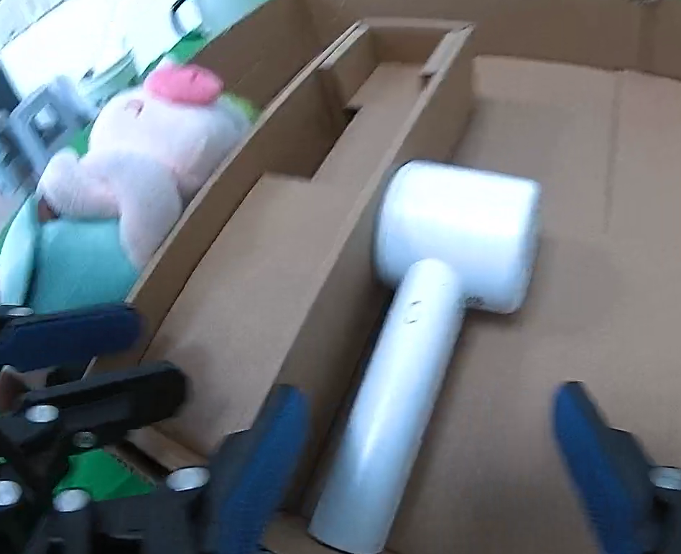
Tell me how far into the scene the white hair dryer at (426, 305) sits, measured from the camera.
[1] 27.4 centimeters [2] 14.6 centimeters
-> 2
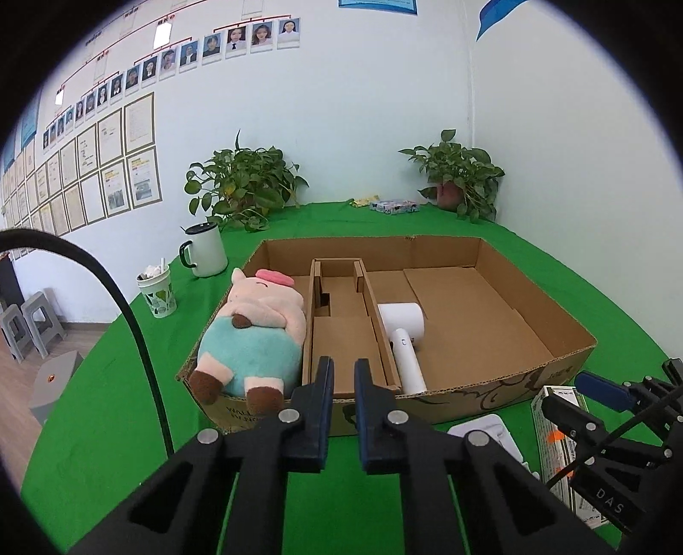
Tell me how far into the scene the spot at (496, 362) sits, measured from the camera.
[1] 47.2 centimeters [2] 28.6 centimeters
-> 2
